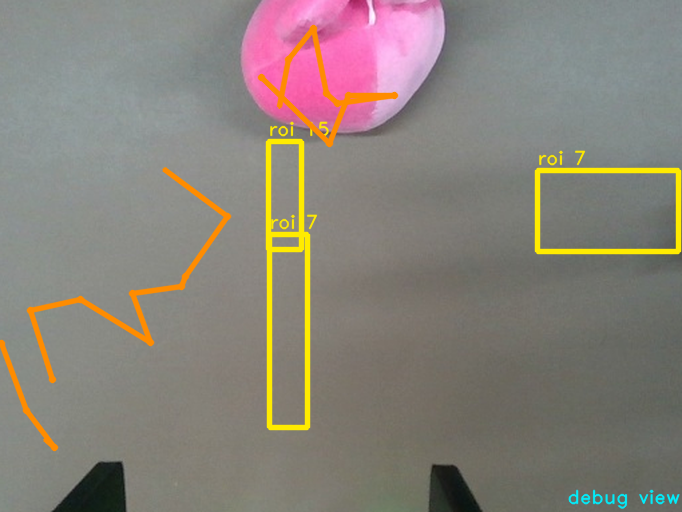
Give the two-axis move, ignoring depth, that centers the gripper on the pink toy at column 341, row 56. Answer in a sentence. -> Shift 3.3 cm right and 22.7 cm up.
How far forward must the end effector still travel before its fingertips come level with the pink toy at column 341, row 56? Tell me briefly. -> Around 24.7 cm to go.
